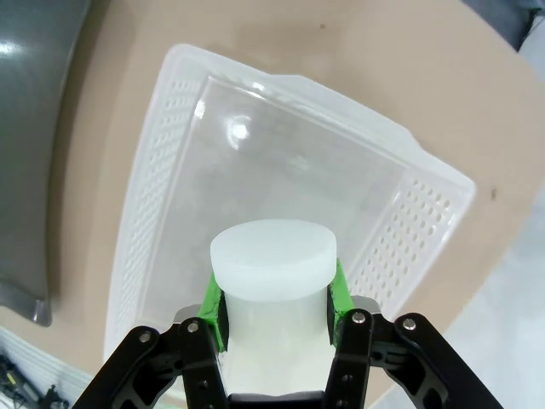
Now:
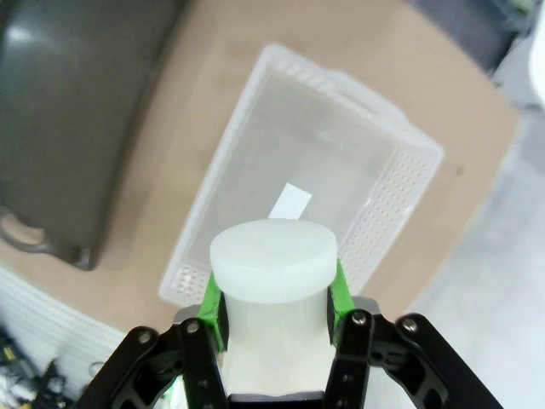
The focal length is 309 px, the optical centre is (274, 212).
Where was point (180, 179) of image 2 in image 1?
[118, 229]
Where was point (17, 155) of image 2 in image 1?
out of view
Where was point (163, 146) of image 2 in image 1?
[92, 190]
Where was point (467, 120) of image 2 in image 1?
[504, 123]
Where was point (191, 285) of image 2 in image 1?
hidden
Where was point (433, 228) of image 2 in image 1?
[457, 268]
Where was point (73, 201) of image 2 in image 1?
[20, 252]
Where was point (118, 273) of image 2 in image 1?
[79, 326]
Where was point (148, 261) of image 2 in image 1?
[105, 316]
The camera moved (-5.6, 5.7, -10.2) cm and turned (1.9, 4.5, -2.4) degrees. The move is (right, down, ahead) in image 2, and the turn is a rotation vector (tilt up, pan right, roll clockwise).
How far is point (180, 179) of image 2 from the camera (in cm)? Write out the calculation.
In image 1: (118, 229)
Lens distortion: too large to triangulate
Depth ≈ 35.4 cm
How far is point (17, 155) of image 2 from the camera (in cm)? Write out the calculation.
In image 1: out of view, so can't triangulate
Depth ≈ 31.2 cm
